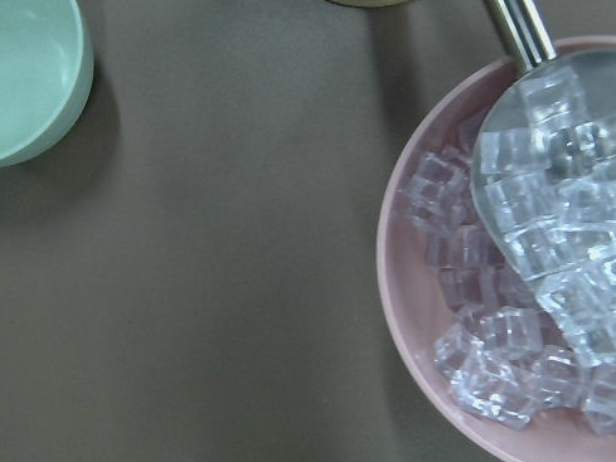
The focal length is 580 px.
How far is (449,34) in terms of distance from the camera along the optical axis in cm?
36.8

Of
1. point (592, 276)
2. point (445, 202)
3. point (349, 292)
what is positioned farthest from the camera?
point (349, 292)

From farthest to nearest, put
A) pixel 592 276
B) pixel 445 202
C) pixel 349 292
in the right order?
pixel 349 292 → pixel 445 202 → pixel 592 276

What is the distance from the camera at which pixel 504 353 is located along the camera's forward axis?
0.952 ft

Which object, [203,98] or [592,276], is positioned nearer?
[592,276]

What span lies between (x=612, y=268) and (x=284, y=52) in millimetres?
231

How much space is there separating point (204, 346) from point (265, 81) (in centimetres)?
17.1

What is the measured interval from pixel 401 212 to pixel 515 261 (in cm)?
5.9

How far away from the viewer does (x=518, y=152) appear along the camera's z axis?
26.9 centimetres

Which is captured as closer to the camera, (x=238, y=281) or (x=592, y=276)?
(x=592, y=276)

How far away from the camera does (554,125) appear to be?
270 millimetres

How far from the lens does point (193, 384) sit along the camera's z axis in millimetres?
355

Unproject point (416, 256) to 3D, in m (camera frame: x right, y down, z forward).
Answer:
(0.061, 0.014, 0.326)

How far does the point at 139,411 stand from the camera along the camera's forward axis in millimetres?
356

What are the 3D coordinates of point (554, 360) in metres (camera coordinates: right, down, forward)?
(0.122, 0.064, 0.285)

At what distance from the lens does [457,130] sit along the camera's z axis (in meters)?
0.291

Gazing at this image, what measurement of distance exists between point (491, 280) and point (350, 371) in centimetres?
10.2

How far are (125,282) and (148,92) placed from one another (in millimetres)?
123

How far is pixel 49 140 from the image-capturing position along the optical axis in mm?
336

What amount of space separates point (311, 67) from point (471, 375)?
0.211m

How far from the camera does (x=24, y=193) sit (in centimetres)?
37.7

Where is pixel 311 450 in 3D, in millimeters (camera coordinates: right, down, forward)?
(2, 132, 346)

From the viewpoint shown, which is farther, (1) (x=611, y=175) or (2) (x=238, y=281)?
(2) (x=238, y=281)
